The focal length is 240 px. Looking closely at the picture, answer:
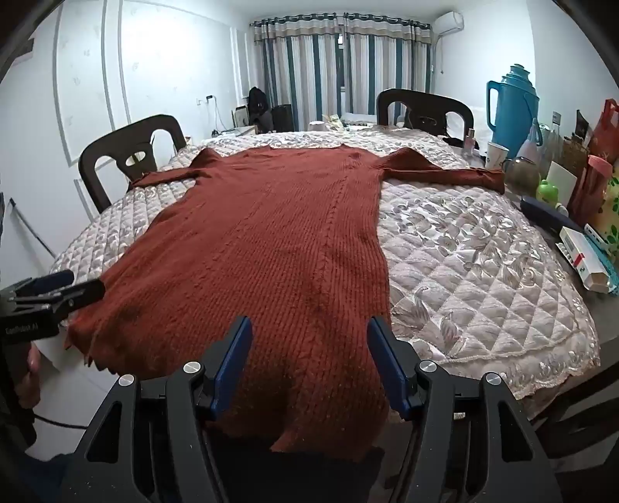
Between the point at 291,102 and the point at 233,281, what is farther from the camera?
the point at 291,102

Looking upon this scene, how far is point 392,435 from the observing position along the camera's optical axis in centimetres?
11.5

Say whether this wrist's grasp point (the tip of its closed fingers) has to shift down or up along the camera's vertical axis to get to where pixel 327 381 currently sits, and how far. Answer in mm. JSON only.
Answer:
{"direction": "down", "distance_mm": 38}

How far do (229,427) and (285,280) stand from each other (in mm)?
125

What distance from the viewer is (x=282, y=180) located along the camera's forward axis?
36.4 cm

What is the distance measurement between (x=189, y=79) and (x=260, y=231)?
2717 millimetres

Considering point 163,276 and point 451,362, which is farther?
point 163,276

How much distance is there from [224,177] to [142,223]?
0.558 feet

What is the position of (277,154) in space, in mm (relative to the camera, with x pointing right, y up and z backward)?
(-67, 235, -495)

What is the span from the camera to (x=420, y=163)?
0.38 metres

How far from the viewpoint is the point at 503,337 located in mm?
138

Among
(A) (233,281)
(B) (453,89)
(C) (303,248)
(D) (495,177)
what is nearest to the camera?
(A) (233,281)

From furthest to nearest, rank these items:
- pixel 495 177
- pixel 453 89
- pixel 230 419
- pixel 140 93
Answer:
pixel 453 89
pixel 140 93
pixel 495 177
pixel 230 419

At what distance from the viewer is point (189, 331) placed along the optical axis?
16.0 cm

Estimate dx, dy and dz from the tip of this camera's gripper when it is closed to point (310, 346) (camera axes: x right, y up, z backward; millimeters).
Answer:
(0, -20, -20)

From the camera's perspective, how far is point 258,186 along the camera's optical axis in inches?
13.99

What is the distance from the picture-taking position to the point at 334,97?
11.601 feet

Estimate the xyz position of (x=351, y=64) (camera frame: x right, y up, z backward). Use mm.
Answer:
(763, 3403, -3063)

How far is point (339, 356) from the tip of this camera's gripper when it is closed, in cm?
3.4

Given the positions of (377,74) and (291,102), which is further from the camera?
(291,102)

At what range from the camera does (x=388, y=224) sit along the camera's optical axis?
10.47 inches

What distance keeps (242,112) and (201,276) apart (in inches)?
151.39

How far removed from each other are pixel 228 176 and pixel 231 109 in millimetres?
3314

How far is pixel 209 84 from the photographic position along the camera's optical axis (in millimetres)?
2145

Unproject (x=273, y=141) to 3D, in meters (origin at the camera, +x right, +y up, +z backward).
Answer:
(-0.103, 0.351, -0.644)

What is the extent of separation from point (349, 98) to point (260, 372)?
4.56 metres

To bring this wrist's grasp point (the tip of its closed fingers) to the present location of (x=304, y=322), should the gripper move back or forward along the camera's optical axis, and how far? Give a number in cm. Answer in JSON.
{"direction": "forward", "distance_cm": 3.5}
